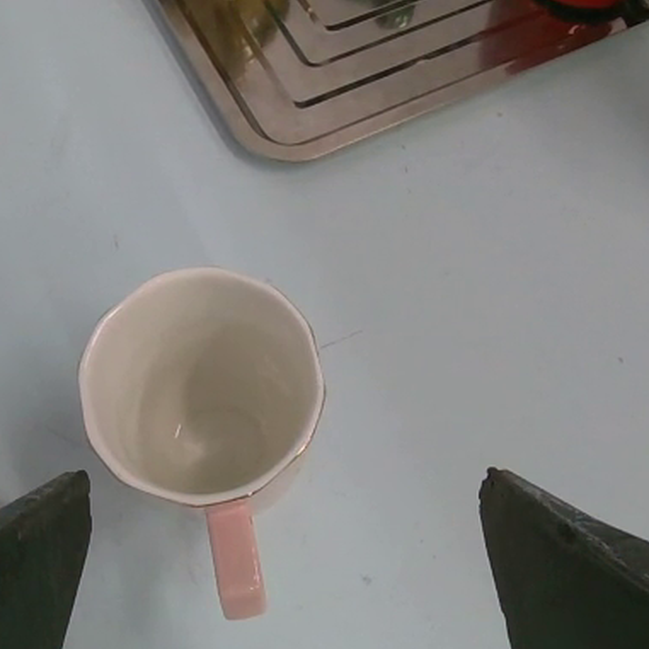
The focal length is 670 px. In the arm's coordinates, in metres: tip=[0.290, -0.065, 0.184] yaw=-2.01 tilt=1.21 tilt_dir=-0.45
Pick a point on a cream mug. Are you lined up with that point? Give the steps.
Cream mug: pixel (203, 390)
Where the gripper would land, going straight down: (283, 567)
Error right in the picture ≈ -0.037 m
Error up in the picture ≈ 0.077 m
Picture right, in the arm's axes = (cos(yaw), sin(yaw)) = (cos(-2.01), sin(-2.01)) = (-0.425, -0.905)
Picture up, in the arm's axes = (-sin(yaw), cos(yaw)) = (0.905, -0.425)
Move = error right * picture right + error up * picture up = -0.037 * (-0.425, -0.905) + 0.077 * (0.905, -0.425) = (0.085, 0.001) m
New position = tip + move = (0.290, -0.065) + (0.085, 0.001) = (0.375, -0.064) m
Length of the move = sqrt(0.085^2 + 0.001^2) = 0.085 m
Lined up (within 0.02 m)? 0.085 >= 0.02, so no
